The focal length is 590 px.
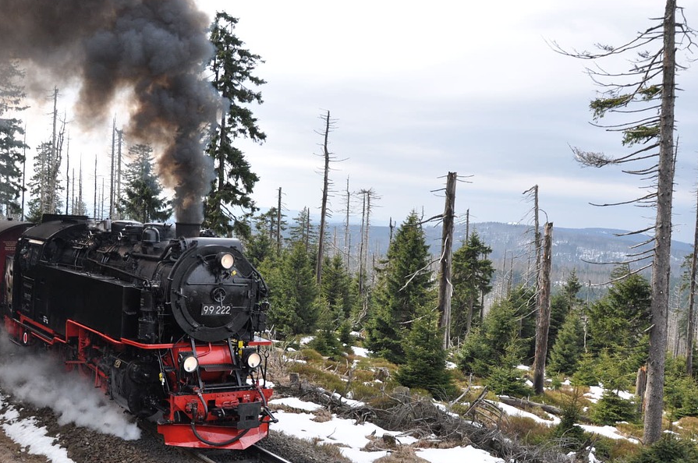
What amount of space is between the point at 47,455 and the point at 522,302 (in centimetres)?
2503

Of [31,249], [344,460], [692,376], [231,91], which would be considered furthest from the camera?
[692,376]

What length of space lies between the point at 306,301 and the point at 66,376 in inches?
535

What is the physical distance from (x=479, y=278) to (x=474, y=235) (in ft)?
8.44

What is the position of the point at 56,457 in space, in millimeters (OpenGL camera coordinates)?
(-5061, -3907, -9857)

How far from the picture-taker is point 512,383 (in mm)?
18689

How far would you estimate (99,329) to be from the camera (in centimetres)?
1017

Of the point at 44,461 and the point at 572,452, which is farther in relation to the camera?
the point at 572,452

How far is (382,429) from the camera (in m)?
11.8

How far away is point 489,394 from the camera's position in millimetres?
18574

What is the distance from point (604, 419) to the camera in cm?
1871

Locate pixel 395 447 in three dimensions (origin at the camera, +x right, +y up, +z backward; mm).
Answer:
(844, -3916, -10465)

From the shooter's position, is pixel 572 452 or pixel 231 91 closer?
pixel 572 452

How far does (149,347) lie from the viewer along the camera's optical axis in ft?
29.3

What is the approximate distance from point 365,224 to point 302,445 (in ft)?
148

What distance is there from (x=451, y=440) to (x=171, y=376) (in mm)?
5561

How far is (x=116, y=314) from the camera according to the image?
377 inches

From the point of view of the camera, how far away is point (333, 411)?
1275 centimetres

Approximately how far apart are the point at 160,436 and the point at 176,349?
1.75 metres

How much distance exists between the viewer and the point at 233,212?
23422 mm

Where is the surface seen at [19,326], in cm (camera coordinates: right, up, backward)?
(-853, -248, -1492)

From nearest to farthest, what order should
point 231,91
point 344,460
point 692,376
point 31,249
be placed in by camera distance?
1. point 344,460
2. point 31,249
3. point 231,91
4. point 692,376

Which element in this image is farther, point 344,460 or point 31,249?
point 31,249
